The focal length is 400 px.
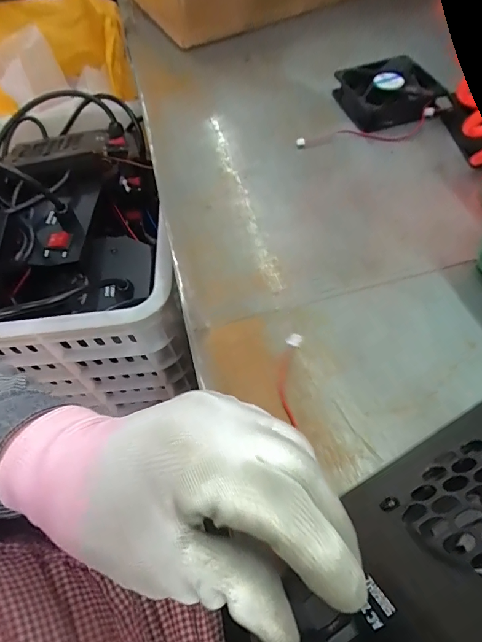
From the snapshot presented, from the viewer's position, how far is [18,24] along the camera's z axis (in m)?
0.872

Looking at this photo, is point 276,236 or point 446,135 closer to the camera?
point 276,236

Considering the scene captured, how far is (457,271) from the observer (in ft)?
1.049

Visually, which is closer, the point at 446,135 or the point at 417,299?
the point at 417,299

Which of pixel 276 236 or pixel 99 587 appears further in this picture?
pixel 276 236

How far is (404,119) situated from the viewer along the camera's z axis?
42.1cm

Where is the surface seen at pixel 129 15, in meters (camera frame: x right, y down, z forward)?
(-0.163, -0.448, 0.587)

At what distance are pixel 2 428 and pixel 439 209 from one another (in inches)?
14.49

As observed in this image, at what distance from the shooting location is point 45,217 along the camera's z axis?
0.523m

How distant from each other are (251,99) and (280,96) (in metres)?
0.040

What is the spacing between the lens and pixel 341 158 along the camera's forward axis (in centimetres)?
39.9

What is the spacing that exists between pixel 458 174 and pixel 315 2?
0.404 m

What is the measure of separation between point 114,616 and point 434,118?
0.533 meters

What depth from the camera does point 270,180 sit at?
39.9cm

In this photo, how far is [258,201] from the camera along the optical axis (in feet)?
1.250

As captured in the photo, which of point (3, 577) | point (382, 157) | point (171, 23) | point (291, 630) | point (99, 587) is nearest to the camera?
point (291, 630)

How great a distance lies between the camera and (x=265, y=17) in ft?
1.820

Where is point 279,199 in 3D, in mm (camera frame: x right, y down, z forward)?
(36, -115, 377)

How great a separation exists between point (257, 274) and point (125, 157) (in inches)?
13.62

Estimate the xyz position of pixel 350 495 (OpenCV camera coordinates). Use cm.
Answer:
(6.1, 9.8, 22.4)

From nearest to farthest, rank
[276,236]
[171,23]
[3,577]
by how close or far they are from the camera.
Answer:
[3,577]
[276,236]
[171,23]

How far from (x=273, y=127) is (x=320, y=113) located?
0.185 feet

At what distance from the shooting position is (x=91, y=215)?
49.6cm
